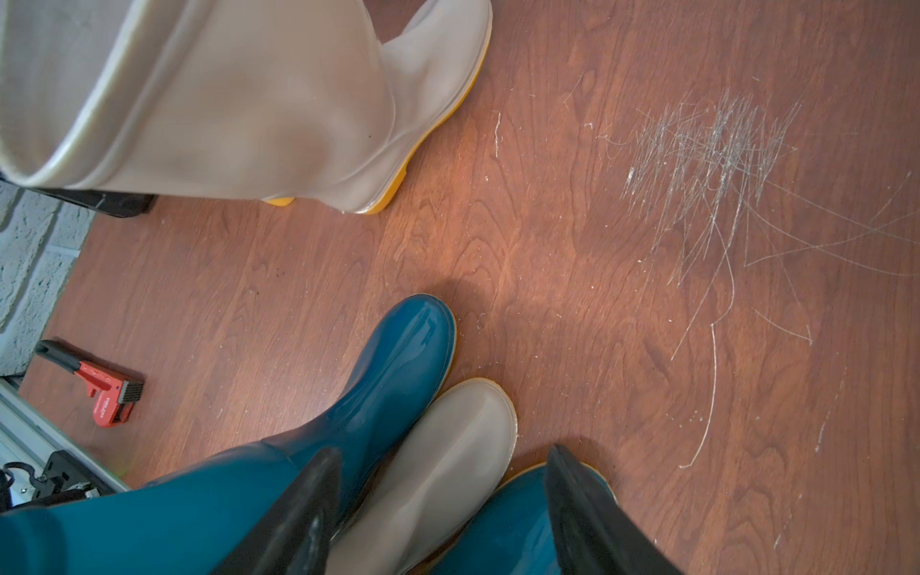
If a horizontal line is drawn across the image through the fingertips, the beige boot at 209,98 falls above it.
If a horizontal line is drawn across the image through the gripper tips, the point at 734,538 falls below it.
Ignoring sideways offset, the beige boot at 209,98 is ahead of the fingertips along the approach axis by 102 millimetres.
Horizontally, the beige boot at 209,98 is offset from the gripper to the left.
